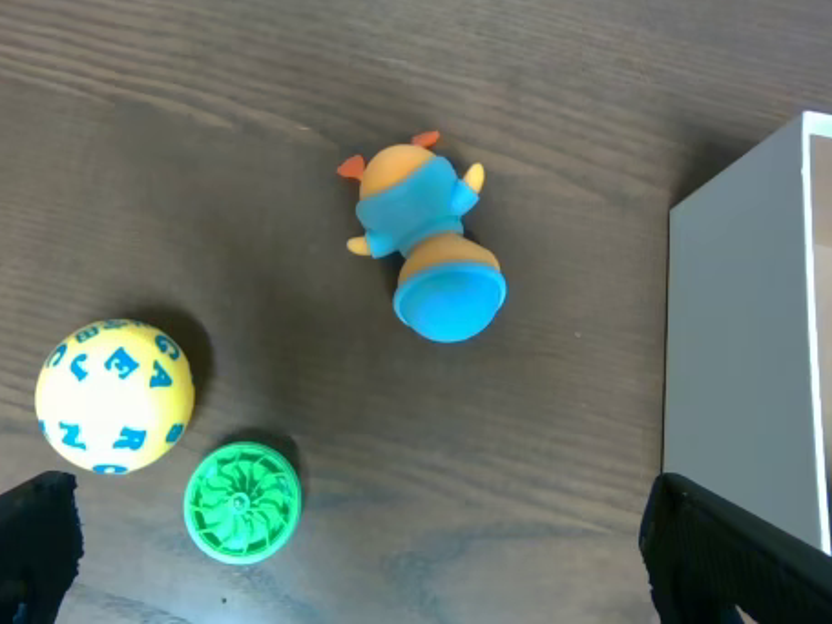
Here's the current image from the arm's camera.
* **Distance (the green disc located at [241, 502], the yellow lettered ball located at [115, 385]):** 7.5cm
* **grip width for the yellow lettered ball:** 6.3cm
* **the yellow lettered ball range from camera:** 23.5cm
